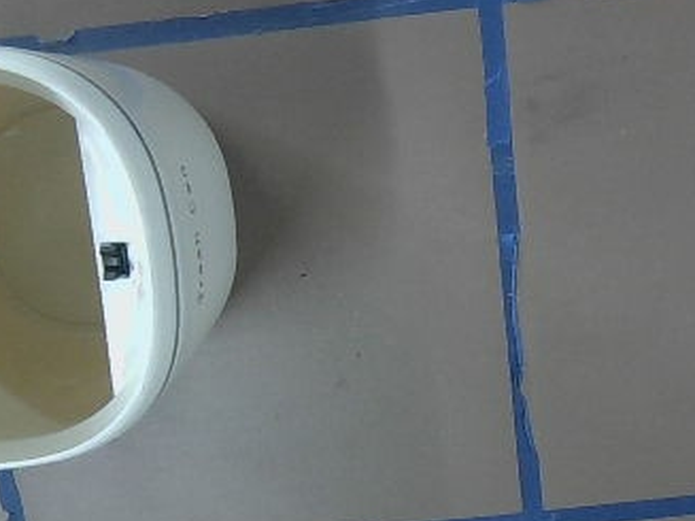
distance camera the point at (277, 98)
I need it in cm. 42.7 cm
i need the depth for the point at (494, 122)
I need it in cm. 42.0 cm
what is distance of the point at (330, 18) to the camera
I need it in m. 0.419 m
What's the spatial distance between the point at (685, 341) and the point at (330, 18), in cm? 20.9 cm
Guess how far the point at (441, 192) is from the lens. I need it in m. 0.428 m
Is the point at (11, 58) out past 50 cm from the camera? no
